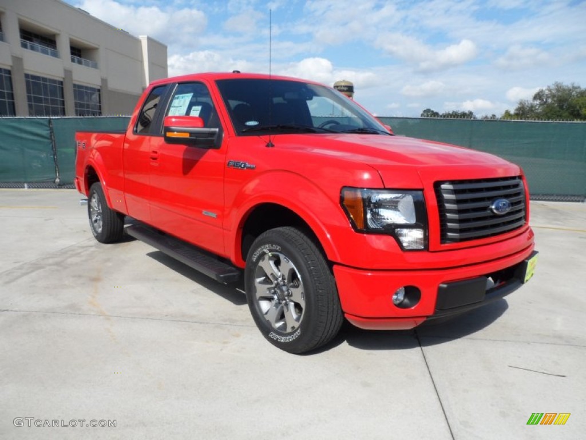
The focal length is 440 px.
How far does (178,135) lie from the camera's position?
3.33 metres

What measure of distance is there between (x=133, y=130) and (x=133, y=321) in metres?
2.24

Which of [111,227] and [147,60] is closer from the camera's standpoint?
[111,227]

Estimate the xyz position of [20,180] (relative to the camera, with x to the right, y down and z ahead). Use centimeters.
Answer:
(-722, -104, 1177)

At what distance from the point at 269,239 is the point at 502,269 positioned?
156 cm

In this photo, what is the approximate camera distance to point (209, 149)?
3.59 meters

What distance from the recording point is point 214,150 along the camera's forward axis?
11.6 feet

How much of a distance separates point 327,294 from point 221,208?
122 cm

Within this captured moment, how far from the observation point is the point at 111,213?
18.4ft

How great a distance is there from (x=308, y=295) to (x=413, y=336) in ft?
3.61

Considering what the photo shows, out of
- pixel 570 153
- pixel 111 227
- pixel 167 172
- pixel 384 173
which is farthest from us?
pixel 570 153

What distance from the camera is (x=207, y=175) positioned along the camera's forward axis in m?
3.60

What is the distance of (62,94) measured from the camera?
42.2 meters

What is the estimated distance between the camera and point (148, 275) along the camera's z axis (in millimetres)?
4684

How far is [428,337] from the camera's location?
3.35m

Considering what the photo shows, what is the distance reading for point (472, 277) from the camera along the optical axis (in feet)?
8.86

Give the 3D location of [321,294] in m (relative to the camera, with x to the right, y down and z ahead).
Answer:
(0.18, 0.45, 2.71)

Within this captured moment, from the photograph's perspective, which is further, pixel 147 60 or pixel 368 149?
pixel 147 60

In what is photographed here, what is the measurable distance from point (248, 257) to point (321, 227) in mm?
845

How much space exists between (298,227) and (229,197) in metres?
0.68

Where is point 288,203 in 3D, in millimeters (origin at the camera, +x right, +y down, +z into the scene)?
(-31, -108, 2826)

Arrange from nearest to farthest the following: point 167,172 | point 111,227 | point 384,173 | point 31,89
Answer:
1. point 384,173
2. point 167,172
3. point 111,227
4. point 31,89

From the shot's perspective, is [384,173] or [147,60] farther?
[147,60]
